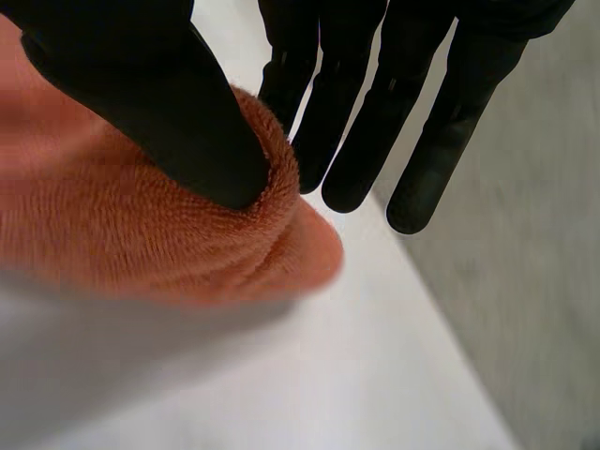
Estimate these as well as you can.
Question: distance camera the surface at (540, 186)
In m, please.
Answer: 0.531

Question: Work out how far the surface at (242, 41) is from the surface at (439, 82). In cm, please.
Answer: 32.8

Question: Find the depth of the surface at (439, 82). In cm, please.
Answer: 61.2

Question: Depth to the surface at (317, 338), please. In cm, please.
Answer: 28.8

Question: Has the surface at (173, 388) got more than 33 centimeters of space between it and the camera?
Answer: No

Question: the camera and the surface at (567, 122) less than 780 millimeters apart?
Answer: Yes

